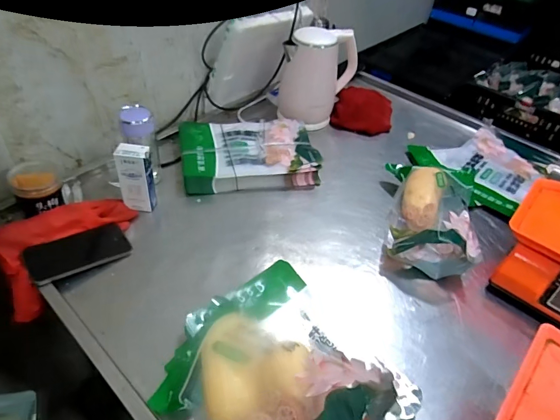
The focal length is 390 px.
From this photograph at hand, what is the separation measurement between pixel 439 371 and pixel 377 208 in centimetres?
33.0

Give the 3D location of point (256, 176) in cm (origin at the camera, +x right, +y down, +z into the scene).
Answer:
(-5.0, -7.1, 82.1)

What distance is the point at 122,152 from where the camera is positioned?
2.195ft

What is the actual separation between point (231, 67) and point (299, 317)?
592mm

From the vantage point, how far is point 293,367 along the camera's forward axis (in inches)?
17.47

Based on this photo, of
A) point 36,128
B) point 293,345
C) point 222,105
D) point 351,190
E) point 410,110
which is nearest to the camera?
point 293,345

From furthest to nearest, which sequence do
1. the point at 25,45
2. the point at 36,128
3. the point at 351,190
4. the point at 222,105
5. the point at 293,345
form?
the point at 222,105, the point at 351,190, the point at 36,128, the point at 25,45, the point at 293,345

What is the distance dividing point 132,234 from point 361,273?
1.404 feet

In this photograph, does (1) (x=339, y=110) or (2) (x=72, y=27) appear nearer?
(2) (x=72, y=27)

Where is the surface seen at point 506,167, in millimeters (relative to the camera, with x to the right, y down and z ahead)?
(539, -100, 937)

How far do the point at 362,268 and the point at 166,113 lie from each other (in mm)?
566

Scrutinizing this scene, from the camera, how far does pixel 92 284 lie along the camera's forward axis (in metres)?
0.637

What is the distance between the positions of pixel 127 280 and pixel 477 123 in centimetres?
91.8

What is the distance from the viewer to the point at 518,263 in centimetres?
66.4

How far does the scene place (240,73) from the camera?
914mm

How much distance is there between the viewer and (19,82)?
2.143ft

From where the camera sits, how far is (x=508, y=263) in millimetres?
674

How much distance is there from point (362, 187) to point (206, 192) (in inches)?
13.32

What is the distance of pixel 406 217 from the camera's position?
744mm

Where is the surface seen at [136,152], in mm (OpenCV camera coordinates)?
(-252, -101, 674)

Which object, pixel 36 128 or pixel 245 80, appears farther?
pixel 245 80

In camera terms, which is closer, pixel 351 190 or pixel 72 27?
pixel 72 27

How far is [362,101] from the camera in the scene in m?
1.024
